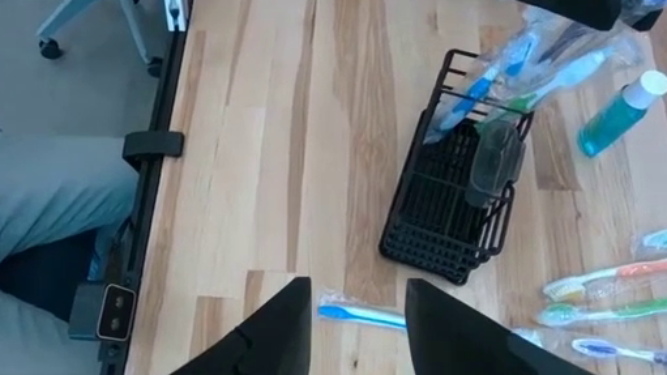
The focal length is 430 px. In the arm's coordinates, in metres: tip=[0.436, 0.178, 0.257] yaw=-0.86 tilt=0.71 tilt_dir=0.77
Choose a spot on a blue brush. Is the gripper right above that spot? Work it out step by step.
Blue brush: at (368, 316)
Spot straight below the gripper: (348, 353)
Offset right in the picture: about 0.018 m
Offset up in the picture: about 0.030 m
Picture right, in the arm's axes = (cos(yaw), sin(yaw)) = (cos(-0.86), sin(-0.86)) = (0.652, -0.758)
Picture up, in the arm's axes = (-sin(yaw), cos(yaw)) = (0.758, 0.652)
Move = offset right * picture right + offset up * picture up = 0.018 * (0.652, -0.758) + 0.030 * (0.758, 0.652) = (0.034, 0.006) m
Goal = tip + move = (0.436, 0.178) + (0.034, 0.006) = (0.470, 0.184) m
Distance to move = sqrt(0.034^2 + 0.006^2) = 0.035 m
Lined up (within 0.02 m)? 0.035 >= 0.02, so no
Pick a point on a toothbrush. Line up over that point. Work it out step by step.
Toothbrush: at (567, 290)
Spot straight below the gripper: (348, 353)
Offset right in the picture: about 0.186 m
Offset up in the picture: about 0.049 m
Picture right, in the arm's axes = (cos(yaw), sin(yaw)) = (cos(-0.86), sin(-0.86)) = (0.652, -0.758)
Picture up, in the arm's axes = (-sin(yaw), cos(yaw)) = (0.758, 0.652)
Move = offset right * picture right + offset up * picture up = 0.186 * (0.652, -0.758) + 0.049 * (0.758, 0.652) = (0.158, -0.109) m
Goal = tip + move = (0.436, 0.178) + (0.158, -0.109) = (0.594, 0.069) m
Distance to move = sqrt(0.158^2 + (-0.109)^2) = 0.192 m
Already lined up (within 0.02 m)? 0.192 >= 0.02, so no
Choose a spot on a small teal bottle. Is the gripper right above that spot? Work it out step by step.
Small teal bottle: at (619, 116)
Spot straight below the gripper: (348, 353)
Offset right in the picture: about 0.232 m
Offset up in the picture: about 0.185 m
Picture right, in the arm's axes = (cos(yaw), sin(yaw)) = (cos(-0.86), sin(-0.86)) = (0.652, -0.758)
Picture up, in the arm's axes = (-sin(yaw), cos(yaw)) = (0.758, 0.652)
Move = offset right * picture right + offset up * picture up = 0.232 * (0.652, -0.758) + 0.185 * (0.758, 0.652) = (0.291, -0.055) m
Goal = tip + move = (0.436, 0.178) + (0.291, -0.055) = (0.727, 0.123) m
Distance to move = sqrt(0.291^2 + (-0.055)^2) = 0.296 m
Lined up (within 0.02 m)? 0.296 >= 0.02, so no
